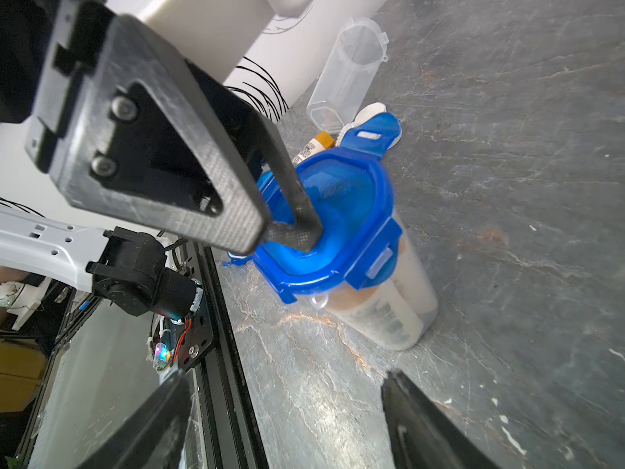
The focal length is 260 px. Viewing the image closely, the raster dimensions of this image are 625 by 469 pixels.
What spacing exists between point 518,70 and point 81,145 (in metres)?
0.394

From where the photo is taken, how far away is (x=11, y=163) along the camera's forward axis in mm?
442

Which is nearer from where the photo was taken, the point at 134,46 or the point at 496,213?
the point at 134,46

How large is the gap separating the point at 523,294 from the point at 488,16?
36.0 centimetres

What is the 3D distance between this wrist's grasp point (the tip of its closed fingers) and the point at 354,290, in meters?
0.060

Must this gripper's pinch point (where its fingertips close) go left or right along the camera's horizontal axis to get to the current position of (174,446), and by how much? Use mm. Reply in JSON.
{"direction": "left", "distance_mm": 34}

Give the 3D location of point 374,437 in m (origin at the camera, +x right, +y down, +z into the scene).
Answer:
(0.046, 0.144, 0.206)

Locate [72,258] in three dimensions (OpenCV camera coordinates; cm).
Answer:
(-27.6, 2.6, 27.3)

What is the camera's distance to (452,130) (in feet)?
1.020

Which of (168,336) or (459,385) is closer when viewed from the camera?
(459,385)

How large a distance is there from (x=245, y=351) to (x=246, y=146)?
0.247 metres

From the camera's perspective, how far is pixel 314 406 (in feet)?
0.784

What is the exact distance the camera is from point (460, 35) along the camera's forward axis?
0.384m

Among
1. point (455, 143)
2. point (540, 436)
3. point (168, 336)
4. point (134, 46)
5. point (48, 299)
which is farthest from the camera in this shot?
point (48, 299)

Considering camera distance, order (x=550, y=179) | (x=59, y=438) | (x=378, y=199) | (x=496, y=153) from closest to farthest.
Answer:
(x=378, y=199), (x=550, y=179), (x=496, y=153), (x=59, y=438)

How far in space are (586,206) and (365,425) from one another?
0.736ft

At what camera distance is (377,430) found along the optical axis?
207 millimetres

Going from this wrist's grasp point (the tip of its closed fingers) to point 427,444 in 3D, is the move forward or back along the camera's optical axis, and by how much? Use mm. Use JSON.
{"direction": "back", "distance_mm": 25}

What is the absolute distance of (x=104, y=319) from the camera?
1.868 feet

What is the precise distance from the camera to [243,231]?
0.083m

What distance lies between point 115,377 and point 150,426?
508 millimetres

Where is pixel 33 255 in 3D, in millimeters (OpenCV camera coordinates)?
(-310, 22, 259)

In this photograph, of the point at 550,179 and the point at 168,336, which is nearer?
the point at 550,179

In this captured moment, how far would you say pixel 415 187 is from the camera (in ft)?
0.983

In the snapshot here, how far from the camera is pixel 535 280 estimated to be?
0.675ft

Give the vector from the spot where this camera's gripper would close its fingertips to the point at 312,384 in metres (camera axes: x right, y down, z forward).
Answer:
(0.008, 0.082, 0.155)

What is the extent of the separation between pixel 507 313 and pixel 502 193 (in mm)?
101
